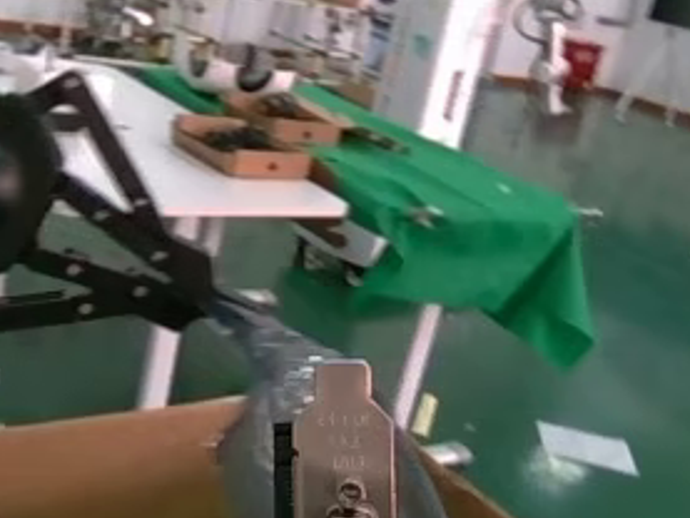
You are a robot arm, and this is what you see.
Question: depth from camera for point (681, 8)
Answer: 705.8 cm.

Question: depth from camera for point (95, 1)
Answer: 603.7 cm.

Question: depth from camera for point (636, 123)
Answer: 793.5 cm.

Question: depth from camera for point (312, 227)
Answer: 205.2 cm.

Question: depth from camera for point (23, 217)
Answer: 36.1 cm.

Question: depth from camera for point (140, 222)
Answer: 37.6 cm.

